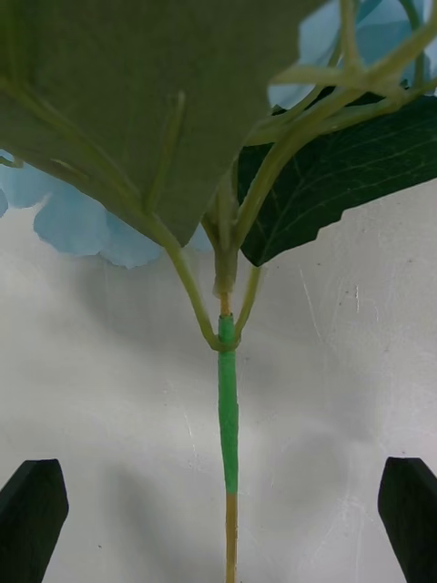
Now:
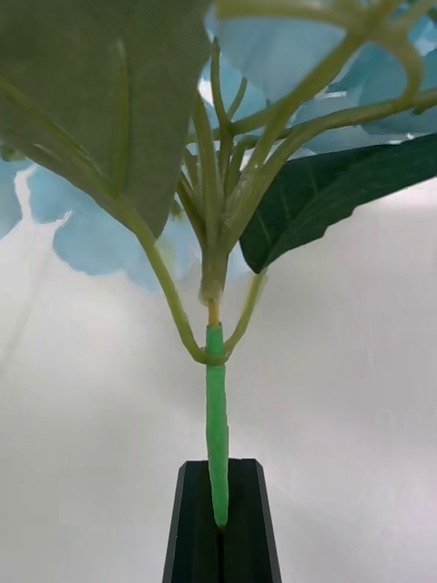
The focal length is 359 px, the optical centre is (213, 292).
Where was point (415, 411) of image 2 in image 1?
[372, 358]
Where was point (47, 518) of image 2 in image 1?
out of view
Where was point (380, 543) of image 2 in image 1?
[343, 529]
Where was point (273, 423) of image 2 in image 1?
[195, 397]
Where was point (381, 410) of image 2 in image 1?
[328, 363]
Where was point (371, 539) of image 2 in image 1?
[333, 526]
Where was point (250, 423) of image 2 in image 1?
[167, 401]
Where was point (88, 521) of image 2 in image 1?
out of view
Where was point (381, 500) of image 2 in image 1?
[339, 477]
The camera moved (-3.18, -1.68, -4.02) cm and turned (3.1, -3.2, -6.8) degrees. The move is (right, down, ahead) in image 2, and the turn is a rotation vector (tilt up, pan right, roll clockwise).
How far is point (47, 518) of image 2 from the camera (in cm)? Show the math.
Same point in image 1: out of view, so can't triangulate
Estimated depth ≈ 19.1 cm
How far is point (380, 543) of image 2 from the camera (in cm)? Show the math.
Same point in image 1: (343, 529)
Lens distortion: small
Without the rotation = (343, 529) rotated by (-3.1, 3.2, 6.8) degrees = (340, 579)
Disparity in x = 340 − 380 = -40 px
Pixels from centre = 340 − 213 = 127 px
Depth = (focal length × move right − pixels from centre × move ahead) ÷ disparity = (359 × (-3.18) − 127 × (-4.02)) ÷ (-40) = (-1141.62 − (-510.54)) ÷ (-40) = -631.08 ÷ (-40) = 15.8 cm
